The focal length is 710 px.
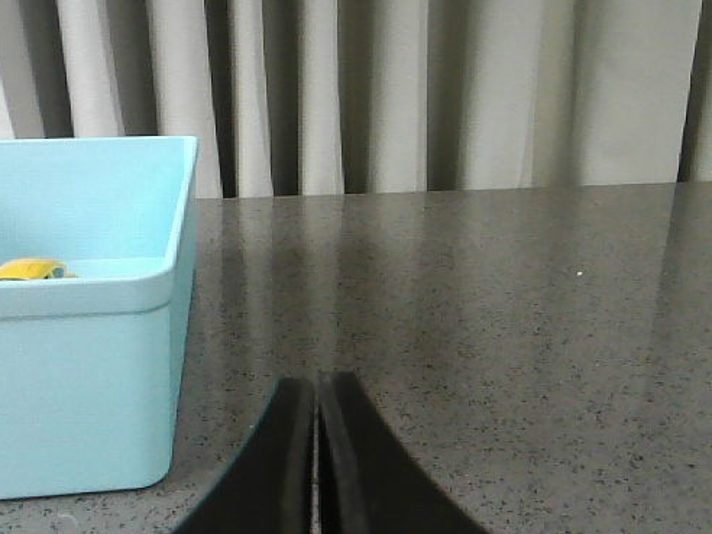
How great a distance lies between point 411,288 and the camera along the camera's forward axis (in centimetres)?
52.5

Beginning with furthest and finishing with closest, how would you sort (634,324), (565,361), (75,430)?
(634,324)
(565,361)
(75,430)

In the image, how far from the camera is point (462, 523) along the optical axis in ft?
0.242

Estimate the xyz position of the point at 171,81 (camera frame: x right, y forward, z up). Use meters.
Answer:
(-0.197, 0.746, 0.197)

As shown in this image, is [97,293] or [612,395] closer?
[97,293]

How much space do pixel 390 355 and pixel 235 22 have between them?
45.1 cm

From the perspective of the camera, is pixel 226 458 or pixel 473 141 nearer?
pixel 226 458

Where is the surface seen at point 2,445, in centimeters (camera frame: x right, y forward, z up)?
(-14.3, 28.7, -7.2)

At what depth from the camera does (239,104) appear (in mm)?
763

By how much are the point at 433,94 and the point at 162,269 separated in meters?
0.566

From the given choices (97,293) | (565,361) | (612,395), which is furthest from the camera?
(565,361)

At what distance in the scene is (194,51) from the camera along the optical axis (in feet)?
2.409

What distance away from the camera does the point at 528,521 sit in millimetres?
298

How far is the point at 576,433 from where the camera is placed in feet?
1.167

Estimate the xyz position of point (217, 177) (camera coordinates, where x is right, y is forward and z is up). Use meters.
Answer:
(-0.156, 0.791, 0.101)

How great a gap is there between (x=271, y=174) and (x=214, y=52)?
145mm

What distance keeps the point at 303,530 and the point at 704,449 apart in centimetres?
31.8

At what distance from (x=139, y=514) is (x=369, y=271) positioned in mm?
298

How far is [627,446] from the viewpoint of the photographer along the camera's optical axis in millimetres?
346

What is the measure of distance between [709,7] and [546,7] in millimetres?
179

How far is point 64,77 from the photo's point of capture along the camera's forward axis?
2.463ft

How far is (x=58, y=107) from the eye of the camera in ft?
2.488

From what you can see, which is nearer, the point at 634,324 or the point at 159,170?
the point at 634,324
